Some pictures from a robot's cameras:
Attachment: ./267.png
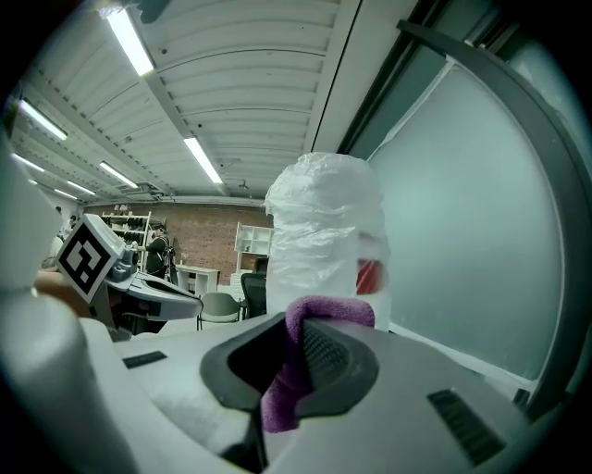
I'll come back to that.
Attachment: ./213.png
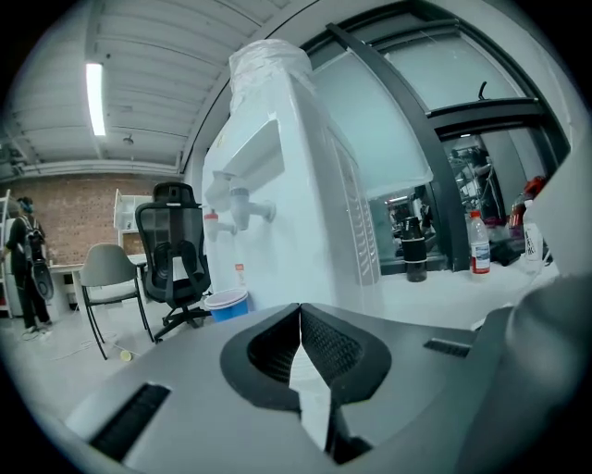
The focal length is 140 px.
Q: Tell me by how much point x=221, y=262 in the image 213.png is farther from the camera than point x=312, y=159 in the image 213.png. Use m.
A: 0.15 m
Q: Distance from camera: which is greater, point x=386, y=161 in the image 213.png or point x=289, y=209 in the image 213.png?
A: point x=386, y=161 in the image 213.png
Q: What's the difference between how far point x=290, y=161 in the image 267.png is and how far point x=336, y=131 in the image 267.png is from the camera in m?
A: 0.95 m
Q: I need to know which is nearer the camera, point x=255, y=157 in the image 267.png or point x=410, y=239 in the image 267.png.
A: point x=410, y=239 in the image 267.png
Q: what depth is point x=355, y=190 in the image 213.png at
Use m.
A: 0.22 m
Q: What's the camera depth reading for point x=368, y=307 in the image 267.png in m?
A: 0.10 m
